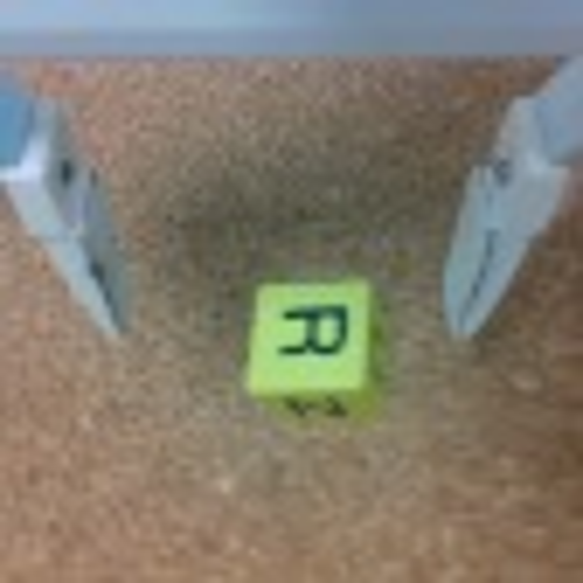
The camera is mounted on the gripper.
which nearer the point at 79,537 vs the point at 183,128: the point at 79,537
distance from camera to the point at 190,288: 0.27 m
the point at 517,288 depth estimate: 0.23 m
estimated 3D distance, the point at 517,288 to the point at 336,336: 0.07 m
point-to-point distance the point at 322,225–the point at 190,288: 0.05 m
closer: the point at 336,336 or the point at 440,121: the point at 336,336
